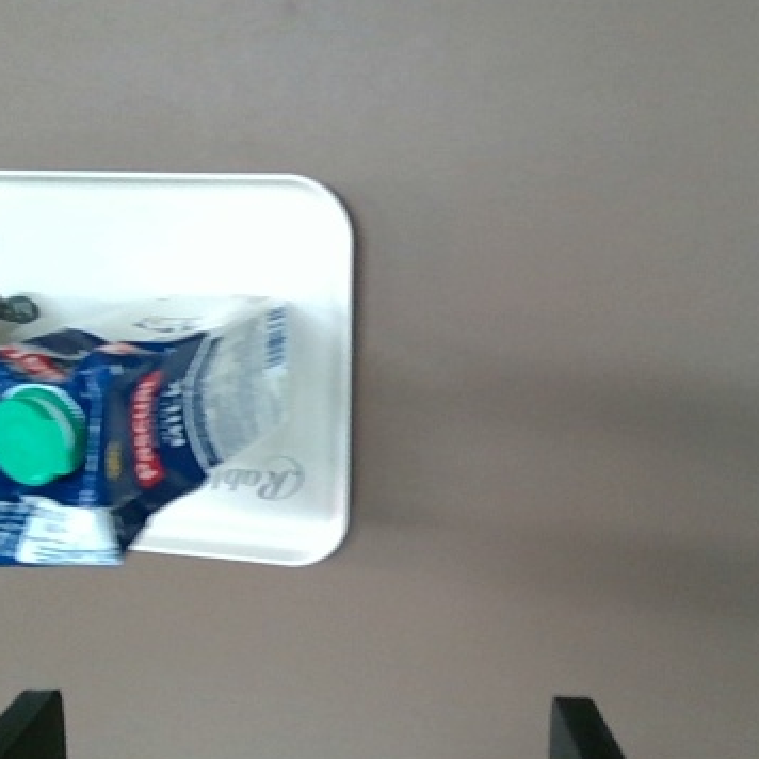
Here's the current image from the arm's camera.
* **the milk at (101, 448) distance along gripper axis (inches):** 5
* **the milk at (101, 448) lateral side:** left
